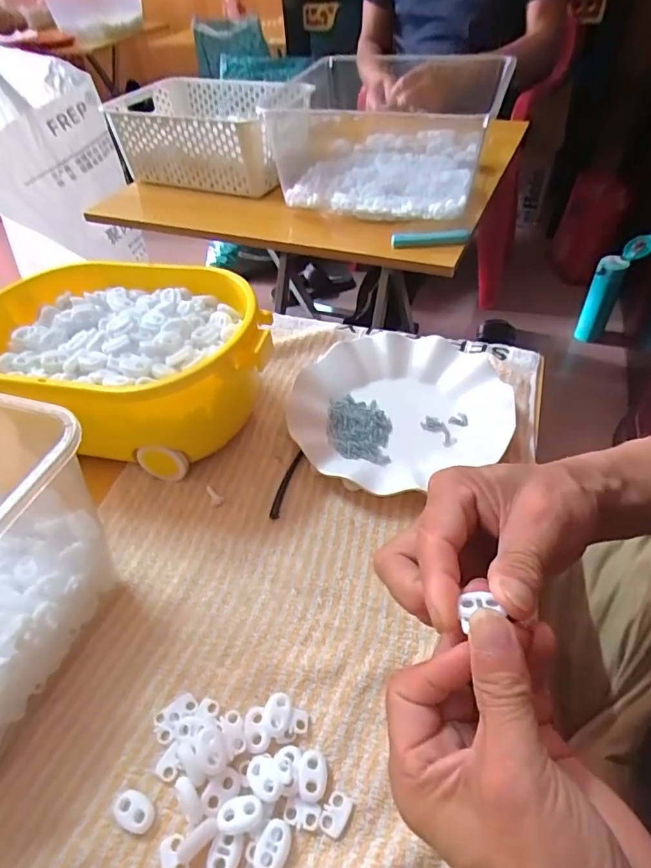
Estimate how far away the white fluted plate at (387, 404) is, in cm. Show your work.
Opposite edges: (285, 413), (515, 413)
True size ≈ 19.7 cm
Apparent size = 515 - 285 = 230 px
Focal length ≈ 510 px
Depth = focal length · true size / apparent size = 510 · 19.7 / 230 = 43.7 cm
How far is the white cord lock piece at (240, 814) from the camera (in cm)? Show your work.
Opposite edges: (216, 815), (263, 815)
True size ≈ 2.3 cm
Apparent size = 263 - 216 = 47 px
Depth = focal length · true size / apparent size = 510 · 2.3 / 47 = 25.0 cm
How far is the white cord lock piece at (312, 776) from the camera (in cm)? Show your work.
Opposite edges: (312, 749), (312, 803)
True size ≈ 2.8 cm
Apparent size = 803 - 749 = 54 px
Depth = focal length · true size / apparent size = 510 · 2.8 / 54 = 26.4 cm
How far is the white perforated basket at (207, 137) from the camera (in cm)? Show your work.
Opposite edges: (121, 96), (309, 105)
True size ≈ 30.8 cm
Apparent size = √((309 - 121)² + (105 - 96)²) = 188 px
Depth = focal length · true size / apparent size = 510 · 30.8 / 188 = 83.6 cm
